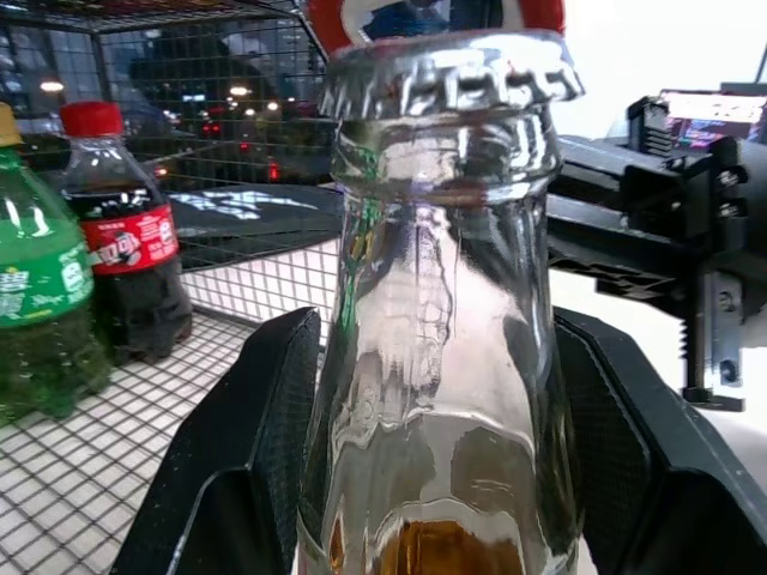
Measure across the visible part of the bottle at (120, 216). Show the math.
Physical size ≈ 16.0 cm
Edges: (87, 101), (162, 358)
Size in pixels = √((162 − 87)² + (358 − 101)²) = 268 px
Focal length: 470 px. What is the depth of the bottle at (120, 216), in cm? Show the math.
Depth = focal length × physical size ÷ size in pixels = 470 × 16.0 ÷ 268 = 28.1 cm
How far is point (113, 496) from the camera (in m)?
0.211
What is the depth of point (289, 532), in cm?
7.4
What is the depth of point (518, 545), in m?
0.070
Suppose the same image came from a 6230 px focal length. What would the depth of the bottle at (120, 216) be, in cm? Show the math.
Depth = focal length × physical size ÷ size in pixels = 6230 × 16.0 ÷ 268 = 371.9 cm
